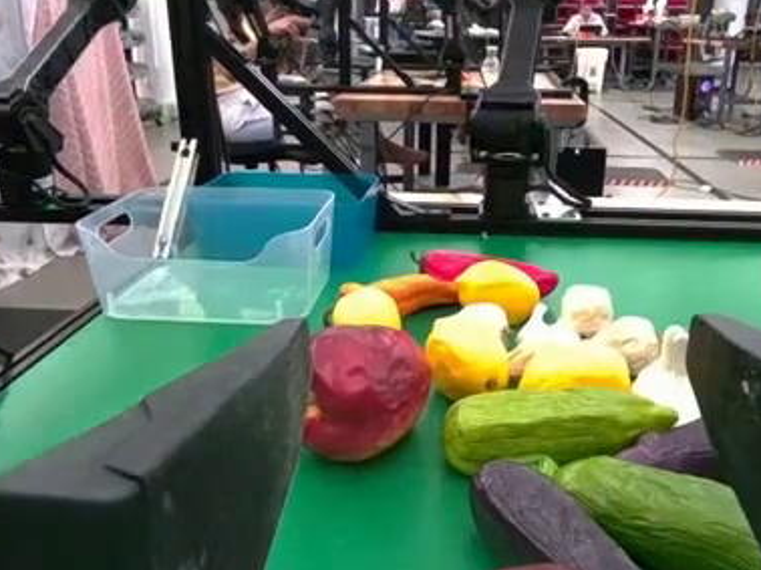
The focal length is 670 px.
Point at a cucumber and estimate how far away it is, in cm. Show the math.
Location: (506, 423)
Edge pixels: (442, 438), (670, 409)
Size in the image = √((670 - 442)² + (438 - 409)²) = 230 px
Actual size ≈ 12.6 cm
Depth = focal length × actual size / size in the image = 670 × 12.6 / 230 = 36.7 cm
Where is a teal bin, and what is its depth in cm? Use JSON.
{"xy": [355, 208], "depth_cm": 72.7}
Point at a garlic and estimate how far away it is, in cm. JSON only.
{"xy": [663, 385], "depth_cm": 40.1}
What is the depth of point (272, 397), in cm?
9.3
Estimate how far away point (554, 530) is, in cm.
28.6
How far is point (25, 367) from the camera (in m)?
0.500
